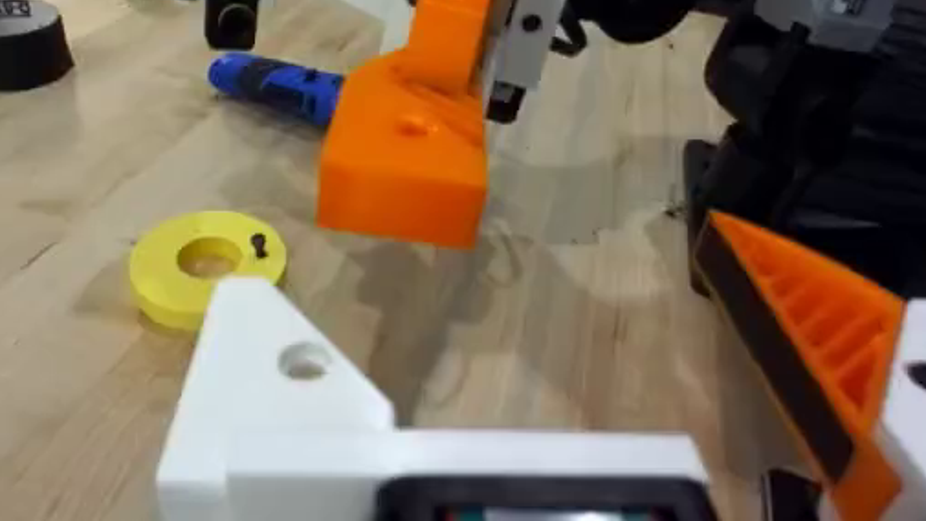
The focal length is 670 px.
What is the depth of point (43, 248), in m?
0.406
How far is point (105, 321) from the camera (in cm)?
36.5
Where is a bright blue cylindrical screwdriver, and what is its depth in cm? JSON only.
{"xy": [275, 81], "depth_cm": 54.3}
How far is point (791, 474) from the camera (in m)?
0.317
